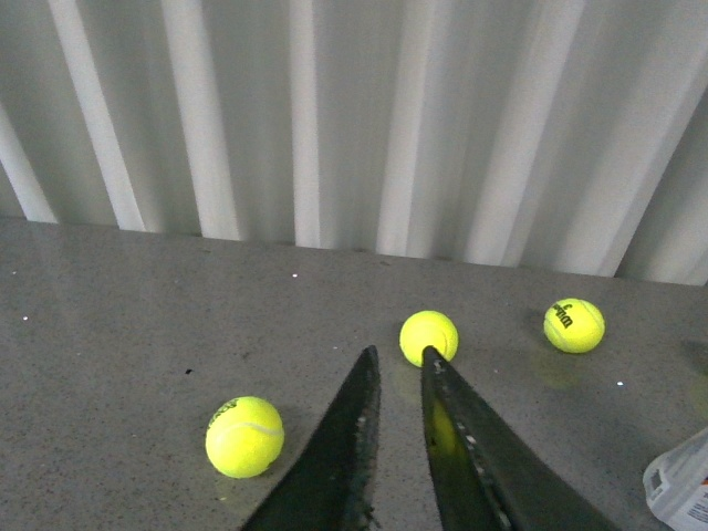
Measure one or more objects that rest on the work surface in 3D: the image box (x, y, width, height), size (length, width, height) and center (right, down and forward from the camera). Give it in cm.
- yellow tennis ball: [206, 396, 78, 83], [6.5, 4.4, 6.5], [-9.5, 15.9, 38.6] cm

